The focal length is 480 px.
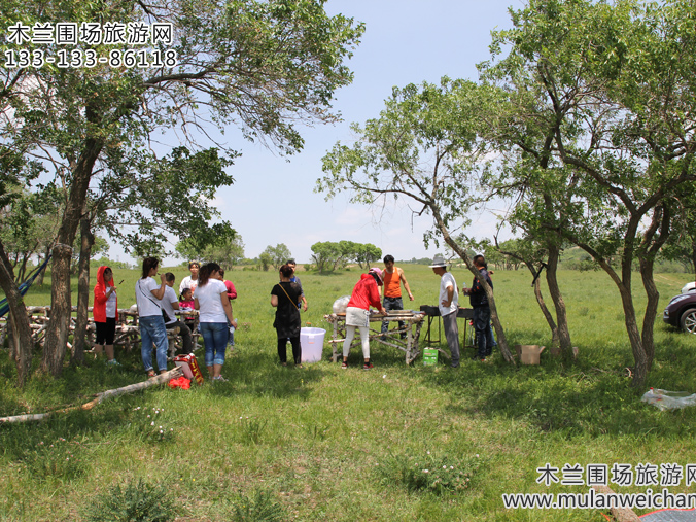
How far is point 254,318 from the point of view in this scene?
48.1 ft

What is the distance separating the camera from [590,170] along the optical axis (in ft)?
20.8

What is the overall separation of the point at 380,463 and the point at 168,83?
6527mm

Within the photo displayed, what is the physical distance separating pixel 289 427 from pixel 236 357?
12.9 feet

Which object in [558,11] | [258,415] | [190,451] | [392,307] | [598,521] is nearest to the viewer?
[598,521]

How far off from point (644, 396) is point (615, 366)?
1.97 metres

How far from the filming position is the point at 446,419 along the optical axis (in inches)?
233

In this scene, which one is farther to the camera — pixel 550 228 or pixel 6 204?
pixel 6 204

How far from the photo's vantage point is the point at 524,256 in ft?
29.4

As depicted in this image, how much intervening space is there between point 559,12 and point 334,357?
6672 millimetres

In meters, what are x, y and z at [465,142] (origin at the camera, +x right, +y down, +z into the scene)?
(2.11, -2.12, 8.59)

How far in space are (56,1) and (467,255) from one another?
22.9 ft

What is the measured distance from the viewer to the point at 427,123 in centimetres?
862

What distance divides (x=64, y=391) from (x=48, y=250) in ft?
8.94

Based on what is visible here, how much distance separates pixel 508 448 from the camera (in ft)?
16.4

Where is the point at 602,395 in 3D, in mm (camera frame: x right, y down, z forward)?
(3550, 1879, 6633)

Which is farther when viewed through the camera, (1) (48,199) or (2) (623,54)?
(1) (48,199)

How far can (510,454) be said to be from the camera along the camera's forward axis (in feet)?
15.8

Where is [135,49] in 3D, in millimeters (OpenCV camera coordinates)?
(-2829, -2812, 6524)

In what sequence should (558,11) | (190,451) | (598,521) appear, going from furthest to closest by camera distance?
(558,11), (190,451), (598,521)

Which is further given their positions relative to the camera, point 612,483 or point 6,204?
point 6,204

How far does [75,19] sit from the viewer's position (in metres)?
5.68

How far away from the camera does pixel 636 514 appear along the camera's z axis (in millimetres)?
3749
